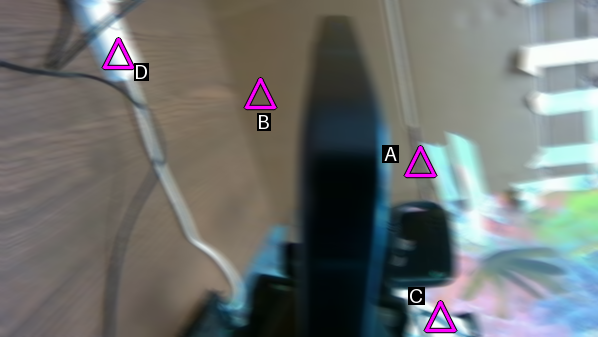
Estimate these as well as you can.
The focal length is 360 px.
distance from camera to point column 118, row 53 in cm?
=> 55.8 cm.
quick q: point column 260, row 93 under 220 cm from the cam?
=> Yep.
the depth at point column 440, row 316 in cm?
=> 42.1 cm.
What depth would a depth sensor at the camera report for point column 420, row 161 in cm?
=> 95.0 cm.
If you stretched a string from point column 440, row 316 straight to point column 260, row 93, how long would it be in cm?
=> 72.6 cm.
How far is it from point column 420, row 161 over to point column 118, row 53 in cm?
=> 73.0 cm.
